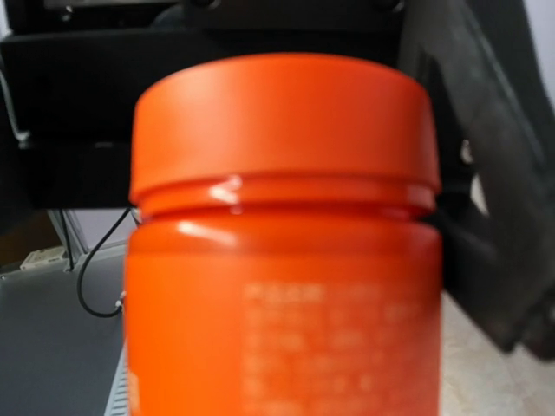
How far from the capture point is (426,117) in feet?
0.21

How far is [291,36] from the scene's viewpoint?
9.4 cm

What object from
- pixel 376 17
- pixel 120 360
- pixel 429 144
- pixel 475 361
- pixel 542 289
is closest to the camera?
pixel 542 289

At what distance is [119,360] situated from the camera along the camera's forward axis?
0.53 metres

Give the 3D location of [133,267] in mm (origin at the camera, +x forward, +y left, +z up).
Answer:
(63, 20, -9)

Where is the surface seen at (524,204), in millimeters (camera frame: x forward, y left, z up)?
(47, -29, 0)

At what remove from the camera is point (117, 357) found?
0.54 meters

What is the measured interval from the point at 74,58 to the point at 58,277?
0.77 metres

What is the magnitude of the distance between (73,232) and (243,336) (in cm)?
85.7

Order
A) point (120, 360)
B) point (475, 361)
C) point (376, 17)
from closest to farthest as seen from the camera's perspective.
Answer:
point (376, 17)
point (475, 361)
point (120, 360)

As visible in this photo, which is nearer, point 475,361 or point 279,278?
point 279,278

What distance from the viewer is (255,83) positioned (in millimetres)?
55

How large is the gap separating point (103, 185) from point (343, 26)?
0.231ft

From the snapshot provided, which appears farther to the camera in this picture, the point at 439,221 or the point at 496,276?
the point at 439,221

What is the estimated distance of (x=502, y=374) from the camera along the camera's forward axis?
15.05 inches

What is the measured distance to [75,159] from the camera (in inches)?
4.19

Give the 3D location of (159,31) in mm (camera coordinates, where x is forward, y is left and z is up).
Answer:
(97, 26, 41)

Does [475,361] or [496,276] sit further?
[475,361]

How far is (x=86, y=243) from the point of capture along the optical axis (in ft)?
2.77

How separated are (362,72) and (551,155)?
2.6 cm

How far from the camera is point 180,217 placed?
0.191 feet

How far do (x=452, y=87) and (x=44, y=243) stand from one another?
3.317 feet

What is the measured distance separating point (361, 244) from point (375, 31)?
0.196ft
